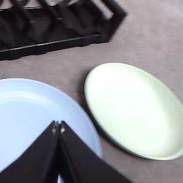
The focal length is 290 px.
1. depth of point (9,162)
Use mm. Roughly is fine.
367
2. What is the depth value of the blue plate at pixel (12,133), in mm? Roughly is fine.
393
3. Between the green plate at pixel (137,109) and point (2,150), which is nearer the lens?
point (2,150)
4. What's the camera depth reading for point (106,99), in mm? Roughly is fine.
520
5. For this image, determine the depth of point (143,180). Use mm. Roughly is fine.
448
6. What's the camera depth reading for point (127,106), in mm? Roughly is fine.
533
